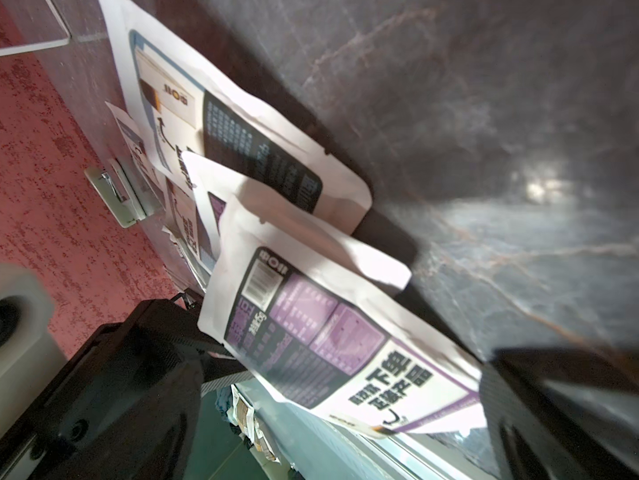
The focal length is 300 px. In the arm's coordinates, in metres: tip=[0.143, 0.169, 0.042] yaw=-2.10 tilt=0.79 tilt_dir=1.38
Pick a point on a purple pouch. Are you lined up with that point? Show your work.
Purple pouch: pixel (321, 345)
Spot straight below the gripper: (367, 345)
Offset right in the picture ≈ -0.015 m
Offset up in the picture ≈ -0.009 m
Picture right, in the arm's axes = (cos(yaw), sin(yaw)) = (cos(-2.10), sin(-2.10)) = (-0.505, -0.863)
Picture up, in the arm's axes = (-sin(yaw), cos(yaw)) = (0.863, -0.505)
Move = offset right · picture right + offset up · picture up = -0.015 · (-0.505, -0.863) + (-0.009) · (0.863, -0.505) = (0.000, 0.017) m
Goal = tip + move = (0.143, 0.169) + (0.000, 0.017) = (0.143, 0.186) m
Distance to move = √(0.000² + 0.017²) = 0.017 m
Lined up (within 0.02 m)? 0.017 < 0.02, so yes
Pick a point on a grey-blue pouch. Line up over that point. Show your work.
Grey-blue pouch: pixel (238, 134)
Spot straight below the gripper: (367, 345)
Offset right in the picture ≈ -0.072 m
Offset up in the picture ≈ 0.047 m
Picture right, in the arm's axes = (cos(yaw), sin(yaw)) = (cos(-2.10), sin(-2.10)) = (-0.505, -0.863)
Picture up, in the arm's axes = (-sin(yaw), cos(yaw)) = (0.863, -0.505)
Move = offset right · picture right + offset up · picture up = -0.072 · (-0.505, -0.863) + 0.047 · (0.863, -0.505) = (0.077, 0.038) m
Goal = tip + move = (0.143, 0.169) + (0.077, 0.038) = (0.220, 0.207) m
Distance to move = √(0.077² + 0.038²) = 0.086 m
Lined up before moving (within 0.02 m)? 0.086 ≥ 0.02, so no
